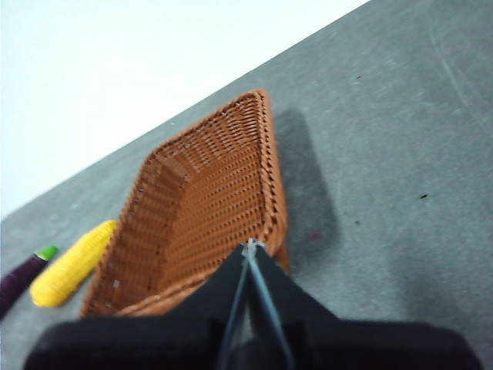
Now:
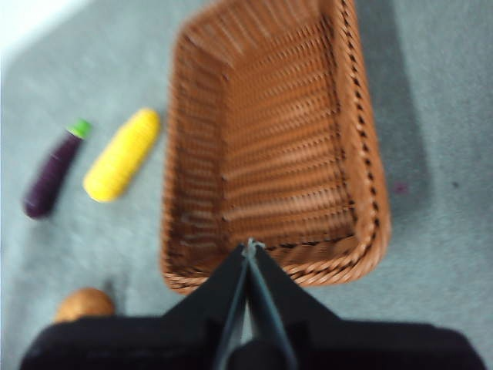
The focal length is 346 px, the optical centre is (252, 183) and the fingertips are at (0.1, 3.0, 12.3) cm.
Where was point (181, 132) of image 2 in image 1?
[132, 217]
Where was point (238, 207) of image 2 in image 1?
[174, 280]
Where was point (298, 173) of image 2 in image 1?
[230, 239]
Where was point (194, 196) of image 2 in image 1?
[132, 269]
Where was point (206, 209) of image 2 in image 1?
[141, 283]
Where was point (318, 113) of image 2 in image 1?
[251, 195]
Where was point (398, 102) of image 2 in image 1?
[311, 180]
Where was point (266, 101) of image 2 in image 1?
[212, 196]
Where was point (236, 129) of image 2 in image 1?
[184, 220]
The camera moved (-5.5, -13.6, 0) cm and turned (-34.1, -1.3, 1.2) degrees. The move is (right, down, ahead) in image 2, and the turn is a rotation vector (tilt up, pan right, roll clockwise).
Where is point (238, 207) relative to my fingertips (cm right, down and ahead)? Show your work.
In image 1: (174, 280)
Lens distortion: small
Corrected for the turn = (174, 280) rotated by (34.1, 1.3, -1.2) degrees = (181, 69)
Shift in y = 69 − 207 = -138 px
Pixels from centre = 69 − 183 = -114 px
Depth = (focal length × move down − pixels from centre × move ahead) ÷ shift = (346 × (-13.6) − (-114) × 0) ÷ (-138) = (-4705.6 − 0) ÷ (-138) = -4705.6 ÷ (-138) = 34.1 cm
Right of the camera = (x − centre x) × depth ÷ focal length = (238 − 252) × 34.1 ÷ 346 = -1.4 cm
Down from the camera = (y − centre y) × depth ÷ focal length = (207 − 183) × 34.1 ÷ 346 = 2.4 cm
From the fingertips = (right, down, depth) − fingertips = (-1.4, 2.4, 34.1) − (0.1, 3.0, 12.3) = (-1.5, -0.6, 21.8) cm
Between the fingers? no
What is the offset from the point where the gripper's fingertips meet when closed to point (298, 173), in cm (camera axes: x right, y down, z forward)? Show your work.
In image 1: (230, 239)
Lens distortion: small
Corrected for the turn = (230, 239) rotated by (34.1, 1.3, -1.2) degrees = (235, 23)
Shift in y = 23 − 173 = -150 px
Pixels from centre = 23 − 183 = -160 px
Depth = (focal length × move down − pixels from centre × move ahead) ÷ shift = (346 × (-13.6) − (-160) × 0) ÷ (-150) = (-4705.6 − 0) ÷ (-150) = -4705.6 ÷ (-150) = 31.4 cm
Right of the camera = (x − centre x) × depth ÷ focal length = (298 − 252) × 31.4 ÷ 346 = 4.2 cm
Down from the camera = (y − centre y) × depth ÷ focal length = (173 − 183) × 31.4 ÷ 346 = -0.9 cm
From the fingertips = (right, down, depth) − fingertips = (4.2, -0.9, 31.4) − (0.1, 3.0, 12.3) = (4.1, -3.9, 19.1) cm
Between the fingers? no
